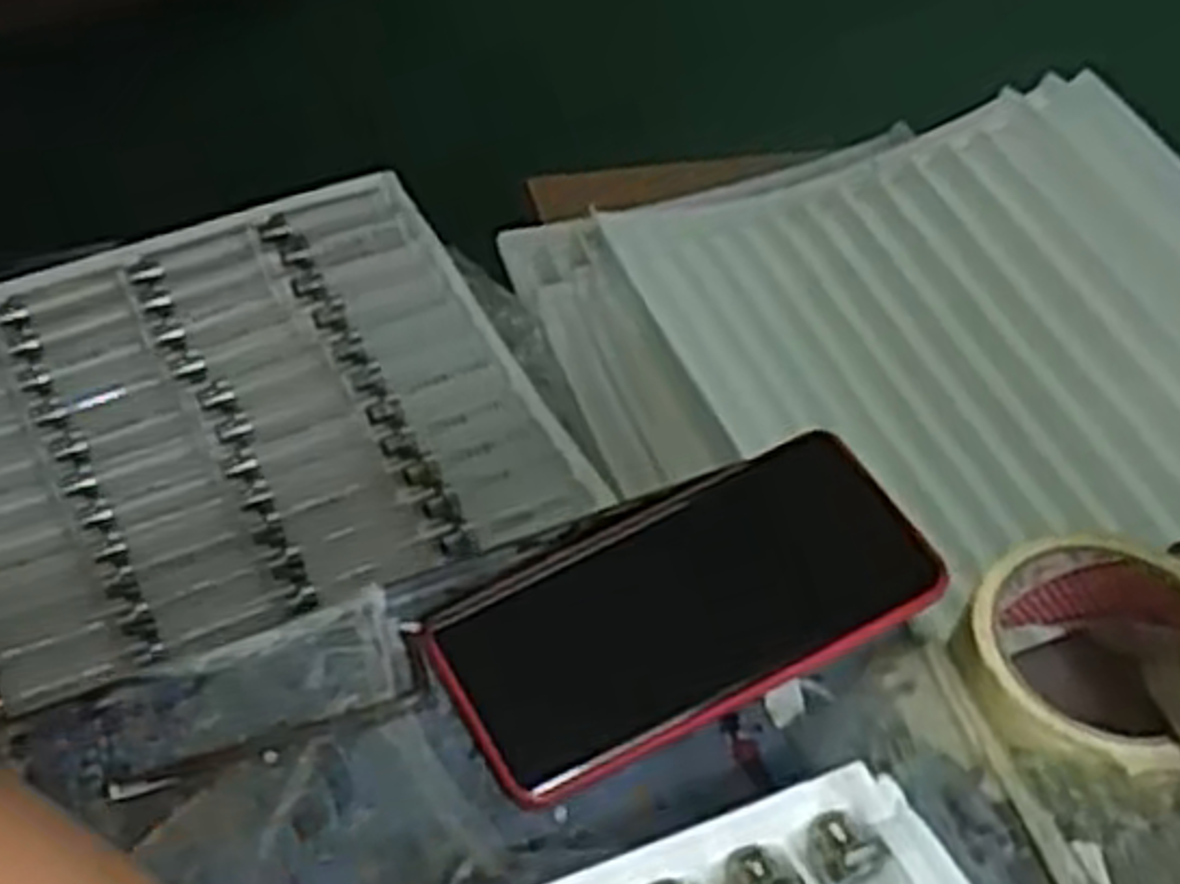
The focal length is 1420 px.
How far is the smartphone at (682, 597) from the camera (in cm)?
47.4
